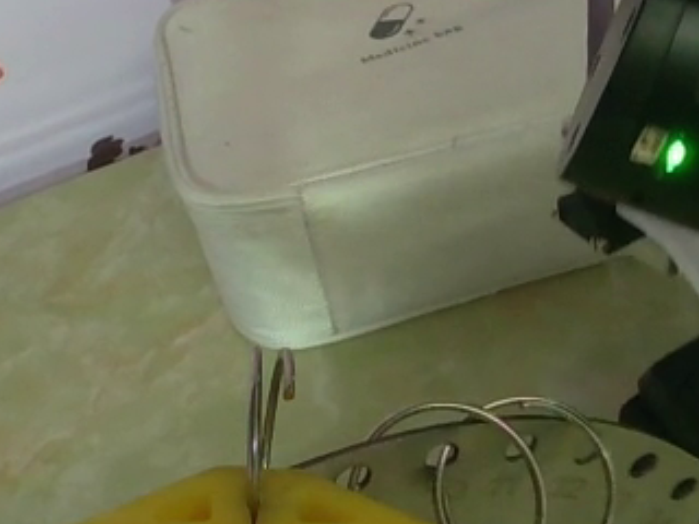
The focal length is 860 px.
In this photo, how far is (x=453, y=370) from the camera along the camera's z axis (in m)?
0.390

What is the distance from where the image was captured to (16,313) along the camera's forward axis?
467 mm

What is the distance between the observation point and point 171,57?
46.3cm

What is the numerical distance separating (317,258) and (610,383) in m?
0.131

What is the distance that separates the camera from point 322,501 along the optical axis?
85 mm

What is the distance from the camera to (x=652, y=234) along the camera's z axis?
0.829ft

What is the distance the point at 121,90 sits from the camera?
57.2 centimetres

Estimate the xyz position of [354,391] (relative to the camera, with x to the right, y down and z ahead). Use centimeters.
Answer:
(0.1, 5.7, 39.0)

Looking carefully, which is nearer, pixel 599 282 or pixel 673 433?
pixel 673 433

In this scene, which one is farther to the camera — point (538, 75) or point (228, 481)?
point (538, 75)

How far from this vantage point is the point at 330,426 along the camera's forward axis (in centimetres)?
37.8

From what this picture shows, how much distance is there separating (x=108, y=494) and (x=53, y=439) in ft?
0.154

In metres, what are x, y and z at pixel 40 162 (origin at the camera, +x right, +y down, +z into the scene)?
(-0.216, -0.069, 0.577)

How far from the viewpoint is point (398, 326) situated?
415 millimetres

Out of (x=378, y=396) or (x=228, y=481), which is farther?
(x=378, y=396)

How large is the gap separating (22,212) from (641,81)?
1.539ft

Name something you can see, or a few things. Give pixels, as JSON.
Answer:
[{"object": "keyring", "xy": [610, 503]}]

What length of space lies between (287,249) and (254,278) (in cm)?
2.3
